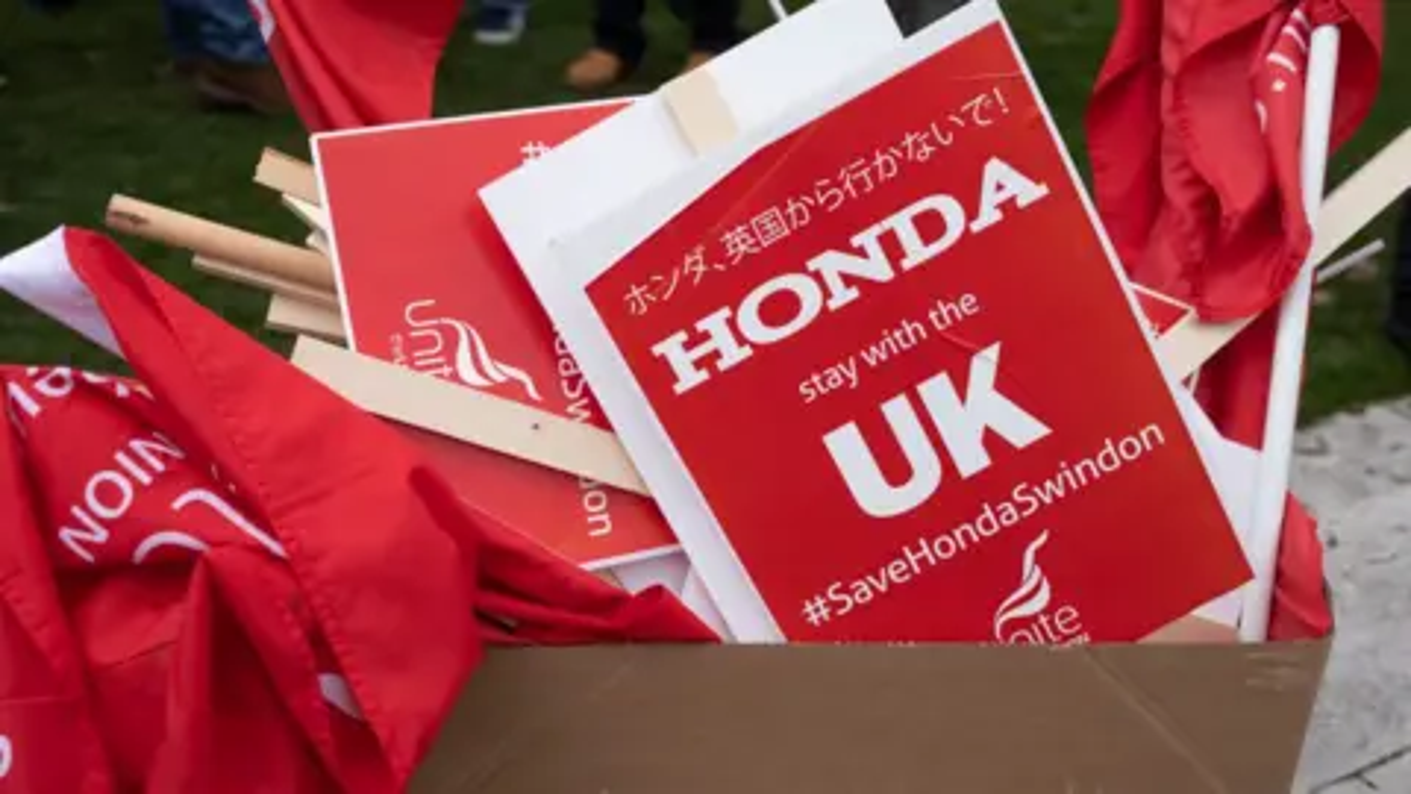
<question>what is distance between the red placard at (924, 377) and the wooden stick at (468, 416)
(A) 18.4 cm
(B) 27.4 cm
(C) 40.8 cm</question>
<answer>C</answer>
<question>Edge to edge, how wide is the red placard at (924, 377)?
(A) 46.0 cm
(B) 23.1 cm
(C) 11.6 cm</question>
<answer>A</answer>
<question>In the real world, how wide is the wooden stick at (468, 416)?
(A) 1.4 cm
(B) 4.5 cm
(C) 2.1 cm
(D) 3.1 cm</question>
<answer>B</answer>
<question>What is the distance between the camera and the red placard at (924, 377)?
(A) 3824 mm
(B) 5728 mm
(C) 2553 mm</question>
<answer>C</answer>
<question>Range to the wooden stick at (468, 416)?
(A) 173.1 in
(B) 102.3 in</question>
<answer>B</answer>
